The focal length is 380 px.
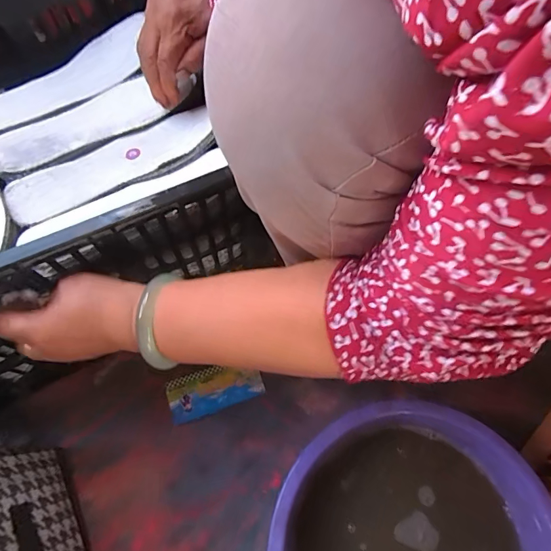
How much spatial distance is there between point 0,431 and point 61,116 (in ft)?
1.310

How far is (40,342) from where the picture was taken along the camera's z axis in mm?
298

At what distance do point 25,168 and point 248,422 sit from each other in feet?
1.296

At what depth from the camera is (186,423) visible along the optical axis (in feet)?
1.637

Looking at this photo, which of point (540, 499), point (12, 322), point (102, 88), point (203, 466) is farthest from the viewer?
point (203, 466)

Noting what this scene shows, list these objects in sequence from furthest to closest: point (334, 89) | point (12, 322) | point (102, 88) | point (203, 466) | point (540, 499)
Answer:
1. point (203, 466)
2. point (102, 88)
3. point (540, 499)
4. point (12, 322)
5. point (334, 89)

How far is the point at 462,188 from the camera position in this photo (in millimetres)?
144

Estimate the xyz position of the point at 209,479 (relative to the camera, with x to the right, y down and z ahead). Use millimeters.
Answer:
(-83, 255, 476)

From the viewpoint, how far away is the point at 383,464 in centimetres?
43.1

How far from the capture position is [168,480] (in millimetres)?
472

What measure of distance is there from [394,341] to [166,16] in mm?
345

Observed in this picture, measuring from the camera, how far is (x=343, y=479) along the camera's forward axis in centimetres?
42.7

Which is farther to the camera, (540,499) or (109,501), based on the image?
(109,501)

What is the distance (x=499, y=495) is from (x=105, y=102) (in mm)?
617

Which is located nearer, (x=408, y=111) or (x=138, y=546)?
(x=408, y=111)

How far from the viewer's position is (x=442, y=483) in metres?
0.420

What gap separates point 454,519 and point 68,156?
1.859 feet

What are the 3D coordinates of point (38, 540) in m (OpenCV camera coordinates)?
(-0.237, 0.265, 0.380)

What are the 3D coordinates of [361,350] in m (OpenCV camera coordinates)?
(0.053, 0.046, 0.232)

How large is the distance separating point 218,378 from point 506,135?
0.471 metres

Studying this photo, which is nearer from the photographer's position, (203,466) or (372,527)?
(372,527)

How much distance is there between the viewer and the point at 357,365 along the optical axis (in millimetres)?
240

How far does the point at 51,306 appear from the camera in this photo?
29.1 cm
